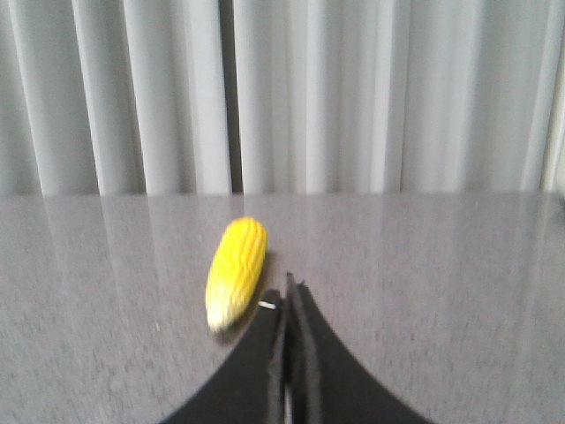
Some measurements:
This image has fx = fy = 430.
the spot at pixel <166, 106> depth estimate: 0.757m
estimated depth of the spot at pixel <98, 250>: 0.556m
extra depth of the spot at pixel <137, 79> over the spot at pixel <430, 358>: 0.384m
